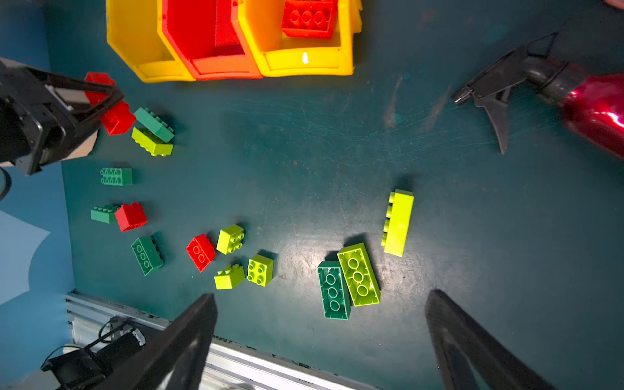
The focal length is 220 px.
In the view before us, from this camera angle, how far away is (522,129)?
0.713 feet

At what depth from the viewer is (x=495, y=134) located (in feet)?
0.740

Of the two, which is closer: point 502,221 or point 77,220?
point 502,221

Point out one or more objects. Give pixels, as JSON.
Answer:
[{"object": "red spray bottle", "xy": [594, 111]}]

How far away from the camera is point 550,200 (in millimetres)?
213

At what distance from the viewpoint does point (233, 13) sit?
0.232 m

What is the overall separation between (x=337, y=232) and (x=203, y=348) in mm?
222

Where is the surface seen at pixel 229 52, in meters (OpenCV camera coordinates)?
(-0.125, -0.180, 0.329)

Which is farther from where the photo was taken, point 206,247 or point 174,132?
point 174,132

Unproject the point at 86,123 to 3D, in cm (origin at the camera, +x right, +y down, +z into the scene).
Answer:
(-23.3, -5.4, 22.5)

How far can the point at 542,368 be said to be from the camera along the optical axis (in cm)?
22.5

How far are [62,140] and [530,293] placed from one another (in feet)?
1.604

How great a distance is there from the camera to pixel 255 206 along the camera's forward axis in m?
0.340

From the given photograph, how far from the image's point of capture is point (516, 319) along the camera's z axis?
230mm

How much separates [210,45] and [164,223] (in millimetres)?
312

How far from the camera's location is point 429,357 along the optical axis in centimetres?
26.4

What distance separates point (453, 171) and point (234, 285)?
331mm
